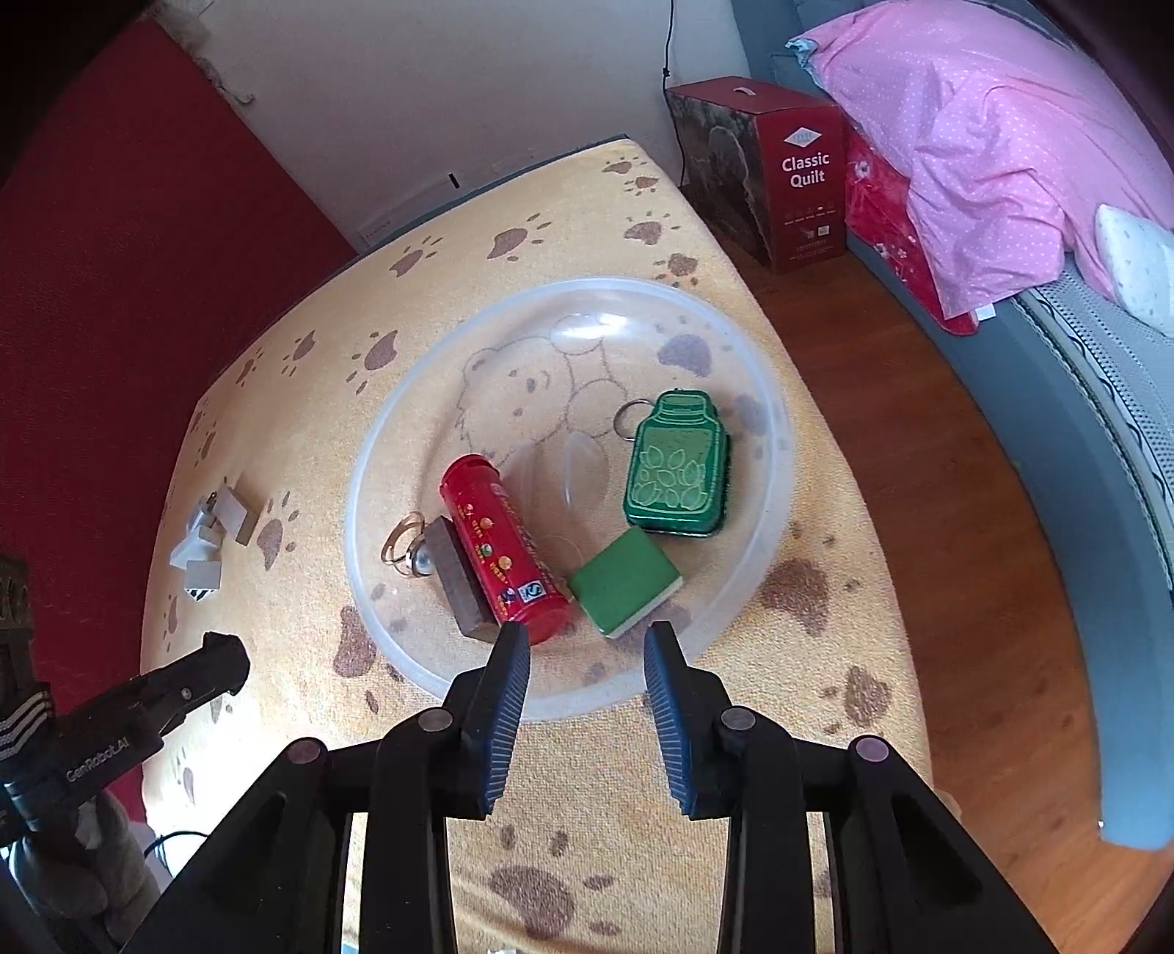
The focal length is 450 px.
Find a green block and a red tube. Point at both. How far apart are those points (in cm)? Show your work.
Green block: at (629, 577), depth ≈ 17.7 cm
Red tube: at (519, 588), depth ≈ 17.3 cm
Gap in the image plane ≈ 4.3 cm
Depth gap = 17.7 - 17.3 = 0.4 cm
Total distance = √(gap in the image plane² + depth gap²) = √(4.3² + 0.4²) = 4.3 cm
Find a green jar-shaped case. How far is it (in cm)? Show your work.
Location: (679, 472)
Edge pixels: (632, 457), (727, 466)
Span in pixels = √((727 - 632)² + (466 - 457)²) = 95 px
True span ≈ 4.2 cm
Distance from the camera = focal length · true span / span in pixels = 450 · 4.2 / 95 = 19.9 cm
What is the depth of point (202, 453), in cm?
43.8
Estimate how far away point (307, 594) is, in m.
0.263
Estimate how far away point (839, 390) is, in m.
0.920
